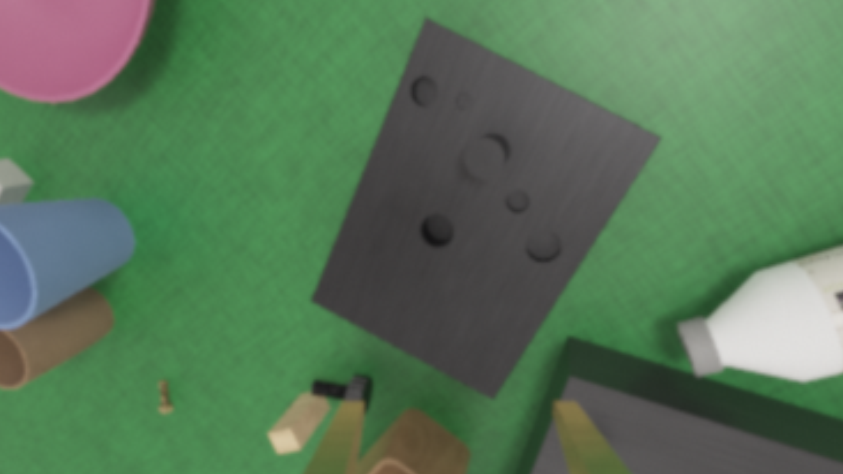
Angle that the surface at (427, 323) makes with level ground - 0 deg
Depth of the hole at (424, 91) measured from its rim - 0.4 inches
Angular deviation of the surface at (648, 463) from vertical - 90 deg
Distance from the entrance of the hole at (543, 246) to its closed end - 0.3 inches
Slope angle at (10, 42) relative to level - 47 deg
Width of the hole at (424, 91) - 0.6 inches
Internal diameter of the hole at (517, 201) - 0.5 inches
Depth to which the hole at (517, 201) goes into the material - 0.4 inches
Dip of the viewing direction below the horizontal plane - 70 deg
